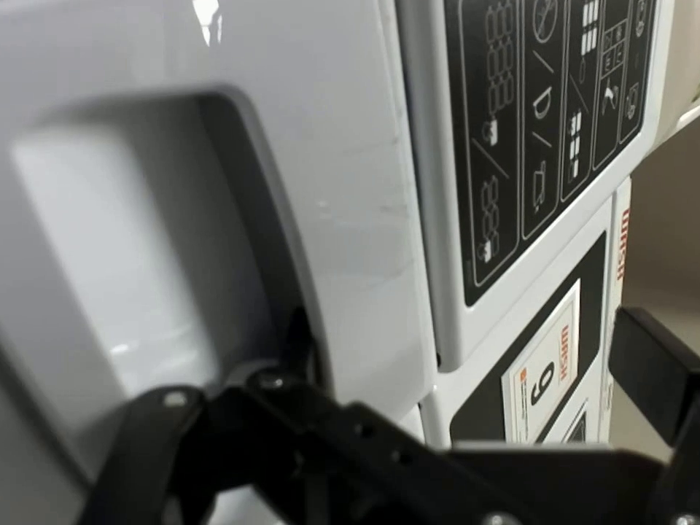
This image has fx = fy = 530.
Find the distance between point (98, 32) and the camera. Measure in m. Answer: Roughly 0.096 m.
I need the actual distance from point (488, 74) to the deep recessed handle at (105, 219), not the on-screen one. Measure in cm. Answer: Roughly 12.2 cm.
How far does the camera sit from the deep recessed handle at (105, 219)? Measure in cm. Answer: Roughly 11.1 cm.
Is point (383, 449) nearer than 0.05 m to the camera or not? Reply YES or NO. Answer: NO.
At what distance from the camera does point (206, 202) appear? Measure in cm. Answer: Roughly 13.0 cm.
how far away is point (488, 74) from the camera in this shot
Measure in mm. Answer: Roughly 169 mm.
